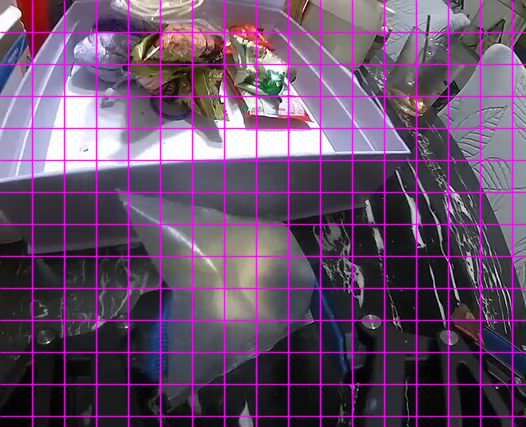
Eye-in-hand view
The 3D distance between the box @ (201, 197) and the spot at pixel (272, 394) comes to 100 mm.
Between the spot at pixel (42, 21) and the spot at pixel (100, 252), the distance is 187 mm.
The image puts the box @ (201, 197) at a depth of 118 mm.
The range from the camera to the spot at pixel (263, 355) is 124 mm.
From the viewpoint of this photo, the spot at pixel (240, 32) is 220 mm away.
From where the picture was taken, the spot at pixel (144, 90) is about 188 mm away.
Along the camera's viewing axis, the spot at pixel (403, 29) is 487 mm out.
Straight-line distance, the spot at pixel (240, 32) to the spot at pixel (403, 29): 520 mm.
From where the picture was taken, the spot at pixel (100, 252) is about 123 mm away.
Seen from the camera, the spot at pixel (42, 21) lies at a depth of 120 mm.
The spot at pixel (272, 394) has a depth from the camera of 114 mm.
